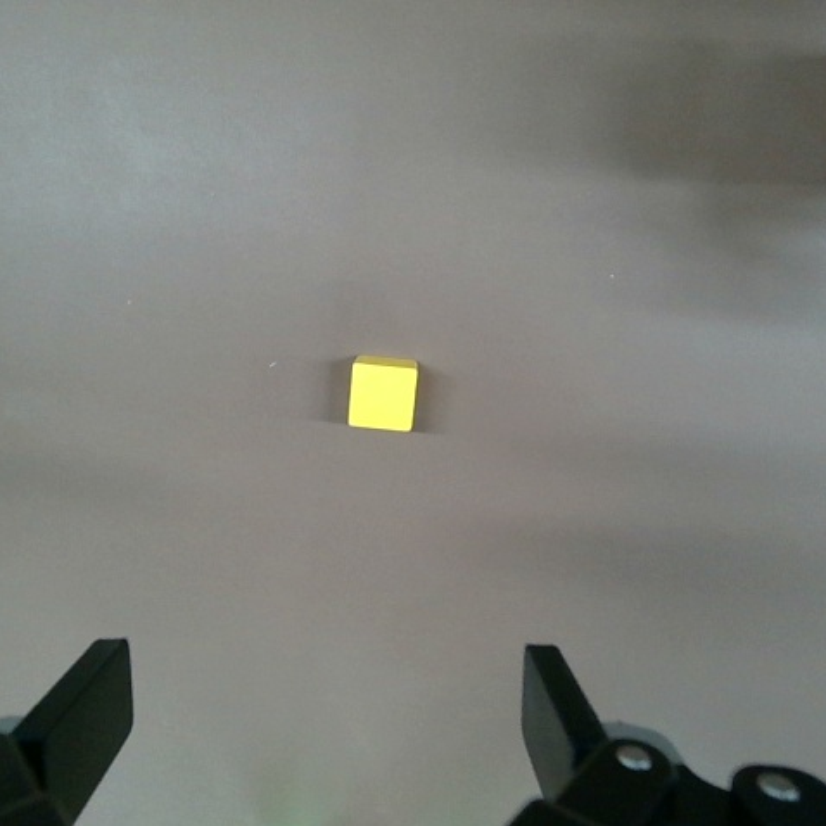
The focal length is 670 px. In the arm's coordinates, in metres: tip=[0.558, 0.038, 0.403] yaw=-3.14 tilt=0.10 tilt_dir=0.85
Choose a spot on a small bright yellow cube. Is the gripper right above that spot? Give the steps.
Small bright yellow cube: at (382, 381)
Spot straight below the gripper: (391, 404)
Error right in the picture ≈ -0.006 m
Error up in the picture ≈ 0.019 m
Picture right, in the arm's axes = (cos(yaw), sin(yaw)) = (cos(-3.14), sin(-3.14)) = (-1.000, -0.002)
Picture up, in the arm's axes = (-sin(yaw), cos(yaw)) = (0.002, -1.000)
Move = error right × picture right + error up × picture up = -0.006 × (-1.000, -0.002) + 0.019 × (0.002, -1.000) = (0.006, -0.019) m
Goal = tip + move = (0.558, 0.038) + (0.006, -0.019) = (0.564, 0.019) m
Distance to move = √(0.006² + (-0.019)²) = 0.01992 m
Lined up (within 0.02 m)? 0.01992 < 0.02, so yes
